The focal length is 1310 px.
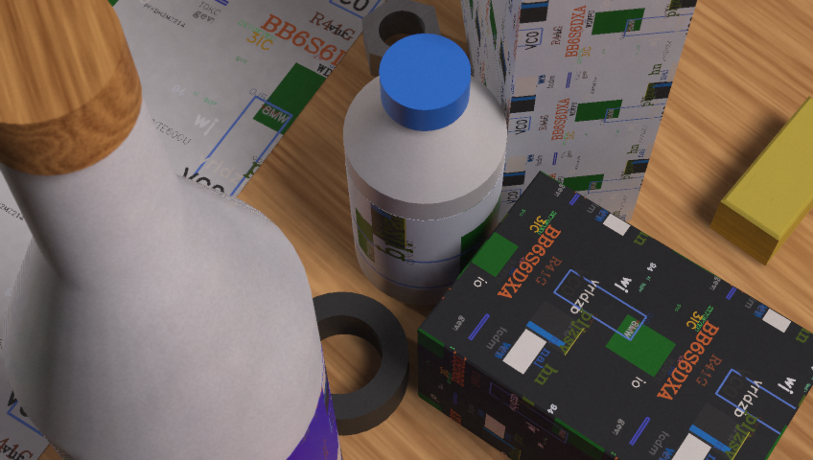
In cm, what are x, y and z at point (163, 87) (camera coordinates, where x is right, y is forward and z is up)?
(-10.6, 57.4, 6.2)

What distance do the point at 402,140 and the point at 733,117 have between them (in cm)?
19.0

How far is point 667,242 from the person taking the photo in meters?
0.536

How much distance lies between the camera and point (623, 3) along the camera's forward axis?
1.329 feet

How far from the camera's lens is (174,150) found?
1.834 feet

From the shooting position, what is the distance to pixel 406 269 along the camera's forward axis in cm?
49.7

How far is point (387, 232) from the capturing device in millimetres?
475

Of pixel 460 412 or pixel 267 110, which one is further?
pixel 267 110

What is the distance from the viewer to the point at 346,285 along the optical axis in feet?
1.737

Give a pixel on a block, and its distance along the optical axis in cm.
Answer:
(772,191), 51.8 cm

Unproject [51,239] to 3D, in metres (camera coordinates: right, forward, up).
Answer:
(-0.068, 0.252, -0.002)

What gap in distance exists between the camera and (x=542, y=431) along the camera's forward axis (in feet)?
1.472

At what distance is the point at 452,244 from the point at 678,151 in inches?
5.12

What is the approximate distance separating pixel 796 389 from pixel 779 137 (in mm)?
132

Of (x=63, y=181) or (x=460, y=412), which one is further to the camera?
(x=460, y=412)

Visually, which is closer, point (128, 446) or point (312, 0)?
point (128, 446)

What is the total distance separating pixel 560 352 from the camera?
0.442 meters

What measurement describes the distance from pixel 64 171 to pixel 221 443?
3.92 inches
